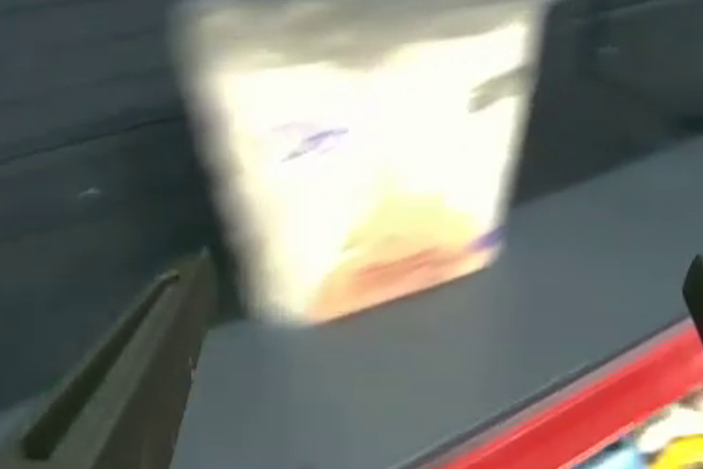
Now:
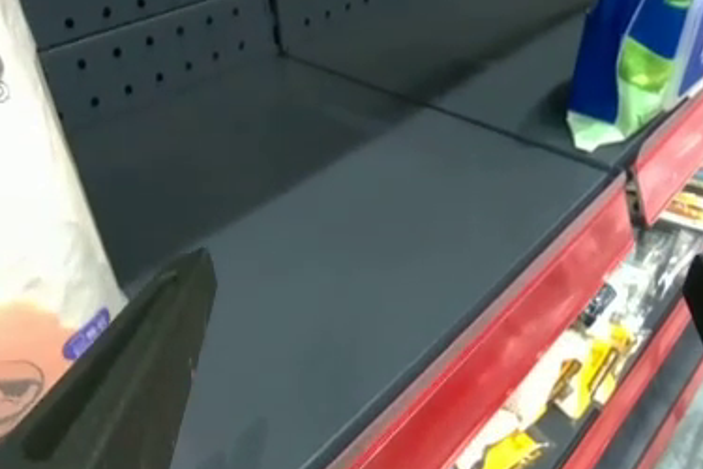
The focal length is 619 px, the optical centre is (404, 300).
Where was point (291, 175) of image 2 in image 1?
[597, 168]
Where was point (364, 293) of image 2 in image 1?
[653, 258]
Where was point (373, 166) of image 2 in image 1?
[662, 171]
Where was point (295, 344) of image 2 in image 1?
[602, 279]
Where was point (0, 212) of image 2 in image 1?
[480, 157]
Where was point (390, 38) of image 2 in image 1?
[679, 71]
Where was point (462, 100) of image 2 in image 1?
out of view
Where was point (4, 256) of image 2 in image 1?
[469, 182]
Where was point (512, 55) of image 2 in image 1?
out of view
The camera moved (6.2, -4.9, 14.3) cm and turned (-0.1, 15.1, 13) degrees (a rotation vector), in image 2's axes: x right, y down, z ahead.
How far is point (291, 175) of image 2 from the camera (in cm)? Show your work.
Same point in image 1: (597, 168)
Lens distortion: small
With the camera's turn undone = (597, 168) rotated by (0.1, -15.1, -13) degrees = (396, 152)
Disparity in x = 396 − 291 = 105 px
Pixels from centre = 396 − 404 = -8 px
Depth = (focal length × move right − pixels from centre × move ahead) ÷ disparity = (619 × 6.2 − (-8) × 14.3) ÷ 105 = (3837.8 − (-114.4)) ÷ 105 = 3952.2 ÷ 105 = 37.6 cm
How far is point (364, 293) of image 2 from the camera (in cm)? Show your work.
Same point in image 1: (653, 258)
Lens distortion: small
With the camera's turn undone = (653, 258) rotated by (0.1, -15.1, -13) degrees = (465, 226)
Disparity in x = 465 − 364 = 101 px
Pixels from centre = 465 − 404 = 61 px
Depth = (focal length × move right − pixels from centre × move ahead) ÷ disparity = (619 × 6.2 − 61 × 14.3) ÷ 101 = (3837.8 − 872.3) ÷ 101 = 2965.5 ÷ 101 = 29.4 cm
